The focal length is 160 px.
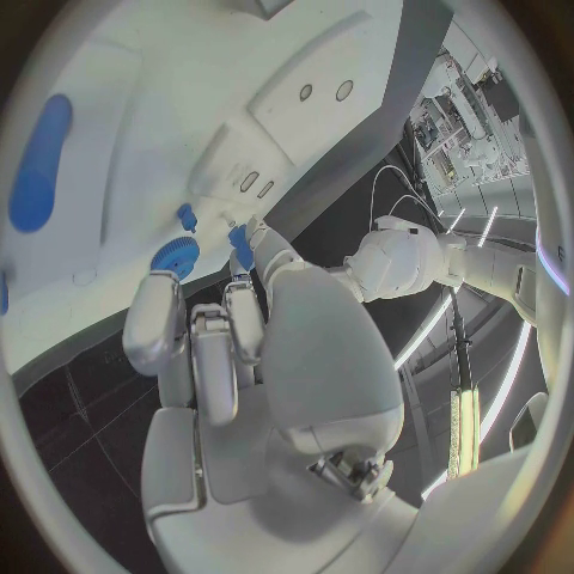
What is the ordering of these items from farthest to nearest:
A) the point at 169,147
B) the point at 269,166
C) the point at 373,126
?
the point at 373,126
the point at 269,166
the point at 169,147

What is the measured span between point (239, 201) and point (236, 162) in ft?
0.172

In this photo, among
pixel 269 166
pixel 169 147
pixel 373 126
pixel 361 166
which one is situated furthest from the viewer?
pixel 361 166

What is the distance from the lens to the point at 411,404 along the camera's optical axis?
159.1 cm

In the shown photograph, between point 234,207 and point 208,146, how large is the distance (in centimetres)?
9.2

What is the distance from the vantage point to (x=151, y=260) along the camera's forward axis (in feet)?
0.446

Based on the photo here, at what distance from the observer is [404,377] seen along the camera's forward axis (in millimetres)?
1979

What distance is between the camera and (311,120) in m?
0.119

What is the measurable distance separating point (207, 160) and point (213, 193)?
3.1cm

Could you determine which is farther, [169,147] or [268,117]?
[268,117]

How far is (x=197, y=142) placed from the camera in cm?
8.1

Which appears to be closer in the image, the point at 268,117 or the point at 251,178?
the point at 268,117

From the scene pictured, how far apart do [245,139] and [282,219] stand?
0.847 ft

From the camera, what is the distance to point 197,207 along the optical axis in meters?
0.135

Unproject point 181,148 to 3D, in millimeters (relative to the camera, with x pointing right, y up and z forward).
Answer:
(-63, 70, 76)

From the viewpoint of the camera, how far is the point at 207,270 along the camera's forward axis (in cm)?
28.7

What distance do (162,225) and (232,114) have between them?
3.70 inches

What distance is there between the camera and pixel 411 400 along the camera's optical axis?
1.642 meters

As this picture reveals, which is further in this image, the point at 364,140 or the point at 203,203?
the point at 364,140

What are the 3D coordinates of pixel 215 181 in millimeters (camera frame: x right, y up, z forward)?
(-54, 69, 116)

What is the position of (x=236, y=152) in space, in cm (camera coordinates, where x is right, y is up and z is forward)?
(-3.5, 8.4, 10.6)

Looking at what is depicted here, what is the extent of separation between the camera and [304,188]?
0.279m

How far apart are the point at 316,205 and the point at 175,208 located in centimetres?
40.6
